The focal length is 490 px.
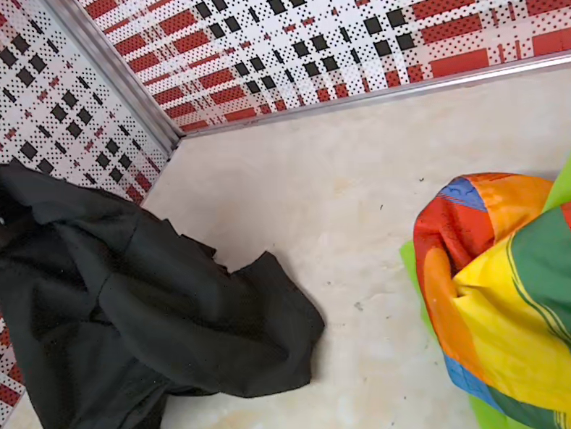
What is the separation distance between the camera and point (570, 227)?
0.24m

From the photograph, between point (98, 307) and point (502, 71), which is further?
point (502, 71)

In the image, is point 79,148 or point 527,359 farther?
point 79,148

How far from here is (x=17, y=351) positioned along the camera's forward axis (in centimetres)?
37.2

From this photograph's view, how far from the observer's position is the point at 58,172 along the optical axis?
2.505 ft

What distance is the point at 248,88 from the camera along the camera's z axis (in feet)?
2.58

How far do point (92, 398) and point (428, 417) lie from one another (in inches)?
10.72

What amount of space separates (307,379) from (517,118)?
316mm

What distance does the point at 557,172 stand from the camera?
443 millimetres

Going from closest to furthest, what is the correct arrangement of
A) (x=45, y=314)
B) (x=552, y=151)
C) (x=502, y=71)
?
(x=45, y=314), (x=552, y=151), (x=502, y=71)

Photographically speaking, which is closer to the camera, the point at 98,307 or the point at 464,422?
the point at 464,422

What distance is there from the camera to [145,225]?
1.299ft

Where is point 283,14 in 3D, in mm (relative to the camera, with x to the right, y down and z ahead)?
(-6, -250, 663)

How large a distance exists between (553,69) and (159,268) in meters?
0.44

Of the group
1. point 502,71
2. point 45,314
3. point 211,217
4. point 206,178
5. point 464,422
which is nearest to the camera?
point 464,422

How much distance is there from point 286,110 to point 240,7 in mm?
173

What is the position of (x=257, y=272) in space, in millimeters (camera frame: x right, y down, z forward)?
(-30, 57, 497)

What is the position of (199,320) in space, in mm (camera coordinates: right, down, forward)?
(-74, 84, 404)

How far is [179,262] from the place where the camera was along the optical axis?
0.40 meters

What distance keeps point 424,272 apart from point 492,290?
2.20 inches

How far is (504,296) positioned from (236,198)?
0.45m

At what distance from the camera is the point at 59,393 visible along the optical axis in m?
0.39

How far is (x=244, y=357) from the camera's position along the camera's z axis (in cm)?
41.4
